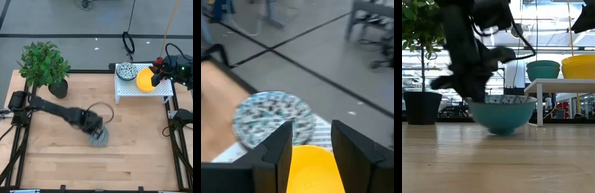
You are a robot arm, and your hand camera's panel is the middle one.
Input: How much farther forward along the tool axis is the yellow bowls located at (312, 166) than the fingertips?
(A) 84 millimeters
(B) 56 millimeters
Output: (A) 84 millimeters
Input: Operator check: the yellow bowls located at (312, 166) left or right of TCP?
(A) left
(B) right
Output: (B) right
